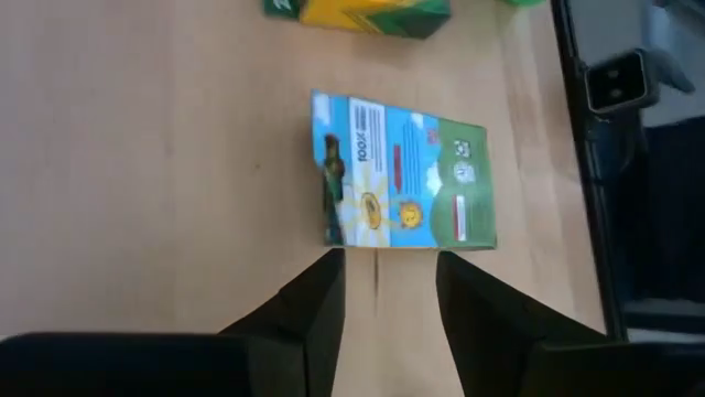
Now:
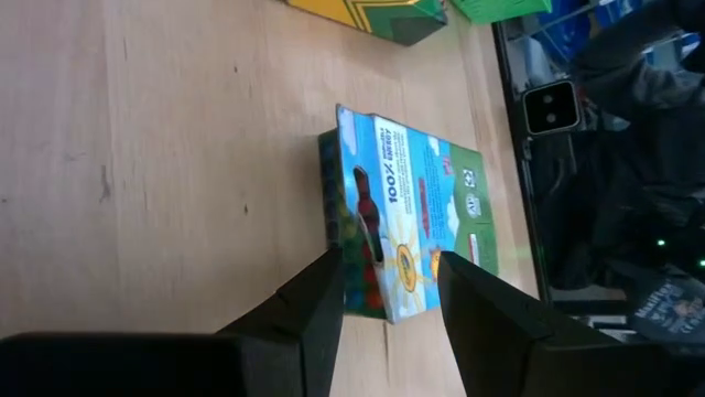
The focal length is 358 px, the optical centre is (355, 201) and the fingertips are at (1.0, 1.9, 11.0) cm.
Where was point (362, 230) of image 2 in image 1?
[325, 178]
